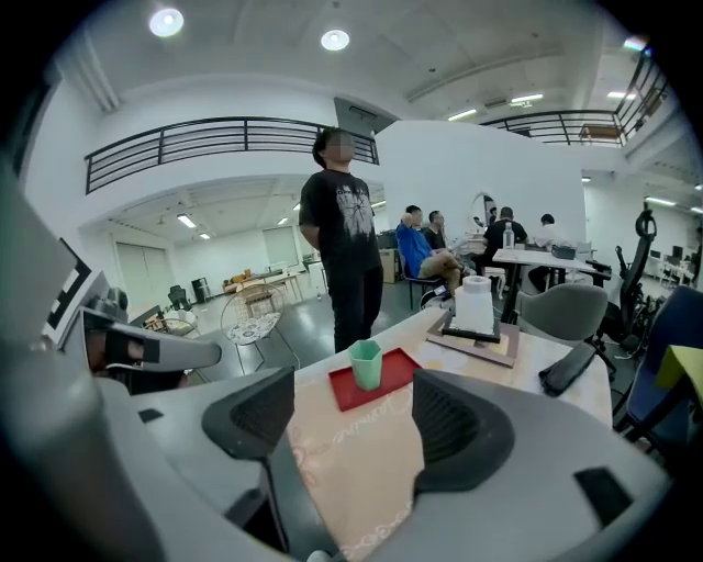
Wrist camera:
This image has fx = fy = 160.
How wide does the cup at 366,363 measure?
0.054 m.
